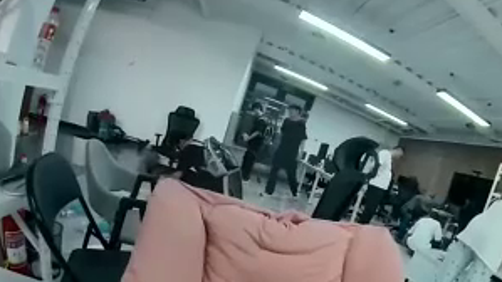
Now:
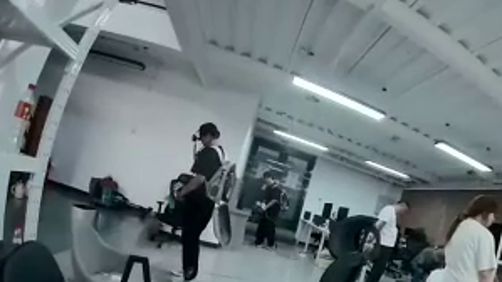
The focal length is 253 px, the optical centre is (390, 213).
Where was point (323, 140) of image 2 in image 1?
[323, 79]
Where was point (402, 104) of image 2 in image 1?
[408, 48]
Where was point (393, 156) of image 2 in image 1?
[393, 102]
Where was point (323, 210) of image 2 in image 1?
[319, 150]
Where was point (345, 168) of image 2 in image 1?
[343, 110]
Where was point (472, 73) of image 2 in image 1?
[482, 25]
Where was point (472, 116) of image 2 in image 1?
[477, 69]
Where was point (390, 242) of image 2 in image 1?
[383, 185]
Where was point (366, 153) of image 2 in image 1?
[367, 96]
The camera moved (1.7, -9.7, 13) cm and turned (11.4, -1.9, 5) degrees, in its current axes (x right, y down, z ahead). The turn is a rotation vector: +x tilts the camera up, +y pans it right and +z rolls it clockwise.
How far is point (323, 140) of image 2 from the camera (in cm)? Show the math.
Match in image 1: (323, 79)
Lens distortion: too large to triangulate
Estimated depth ~ 485.7 cm
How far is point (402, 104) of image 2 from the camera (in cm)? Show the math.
Match in image 1: (408, 48)
Lens distortion: too large to triangulate
Estimated depth ~ 349.7 cm
